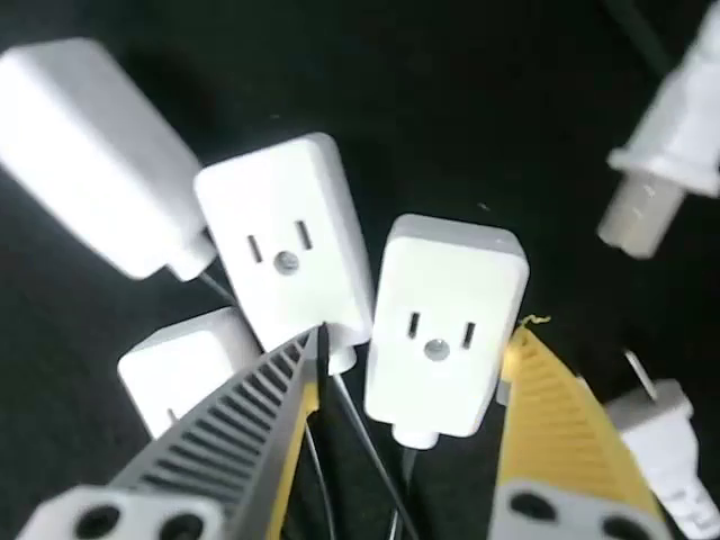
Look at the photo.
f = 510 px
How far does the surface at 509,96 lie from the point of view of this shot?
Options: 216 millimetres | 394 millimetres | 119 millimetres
119 millimetres
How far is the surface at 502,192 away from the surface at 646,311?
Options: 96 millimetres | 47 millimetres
47 millimetres
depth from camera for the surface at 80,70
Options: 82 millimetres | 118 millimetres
118 millimetres
